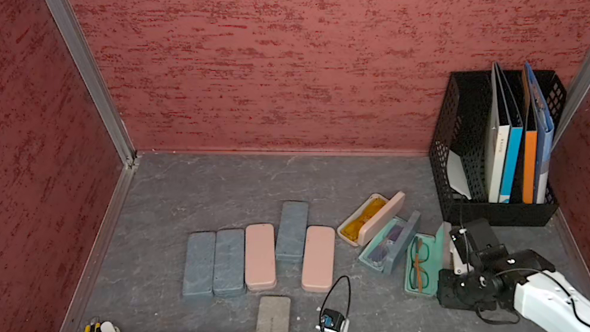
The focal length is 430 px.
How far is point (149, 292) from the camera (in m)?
0.961
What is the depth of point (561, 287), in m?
0.553
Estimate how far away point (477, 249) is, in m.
0.673
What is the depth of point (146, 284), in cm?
97.3
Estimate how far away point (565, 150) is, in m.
1.164
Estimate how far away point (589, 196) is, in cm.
105.8
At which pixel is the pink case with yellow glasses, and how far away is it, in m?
(372, 216), 0.993 m
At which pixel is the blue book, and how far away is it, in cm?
(545, 134), 85.9 cm
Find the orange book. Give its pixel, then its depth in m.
(529, 142), 0.893 m
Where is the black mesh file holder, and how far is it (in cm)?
(458, 154), 121.5 cm
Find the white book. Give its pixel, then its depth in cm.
(497, 143), 89.7 cm
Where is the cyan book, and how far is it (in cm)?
(511, 175), 96.4 cm
